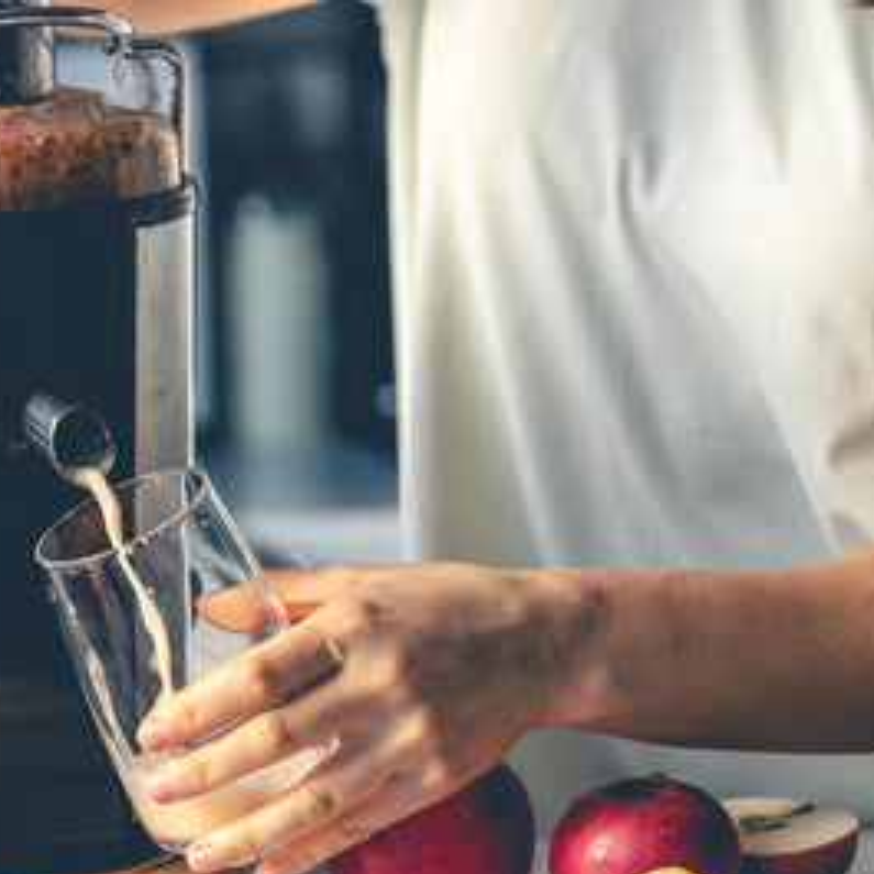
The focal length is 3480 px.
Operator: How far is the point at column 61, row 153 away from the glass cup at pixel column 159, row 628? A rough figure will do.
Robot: 0.2 metres
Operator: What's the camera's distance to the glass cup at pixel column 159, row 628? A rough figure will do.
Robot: 1.2 metres
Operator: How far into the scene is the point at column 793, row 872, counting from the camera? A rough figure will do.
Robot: 1.3 metres
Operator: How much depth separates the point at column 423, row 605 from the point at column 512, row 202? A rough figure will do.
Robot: 0.3 metres
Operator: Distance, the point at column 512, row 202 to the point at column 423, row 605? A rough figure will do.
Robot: 0.4 metres
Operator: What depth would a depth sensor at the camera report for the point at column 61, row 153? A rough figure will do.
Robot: 1.3 metres
